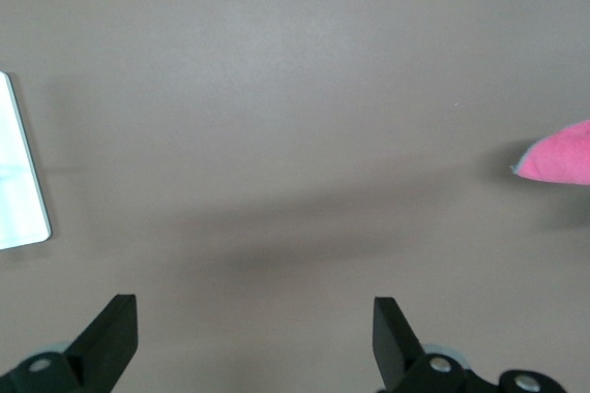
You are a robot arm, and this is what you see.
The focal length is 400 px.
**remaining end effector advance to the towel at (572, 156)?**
259 mm

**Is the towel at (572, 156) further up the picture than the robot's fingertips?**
yes

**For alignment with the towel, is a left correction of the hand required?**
no

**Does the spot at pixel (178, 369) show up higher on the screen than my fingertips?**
no

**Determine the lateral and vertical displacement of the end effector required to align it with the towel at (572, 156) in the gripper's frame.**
right by 316 mm; up by 36 mm

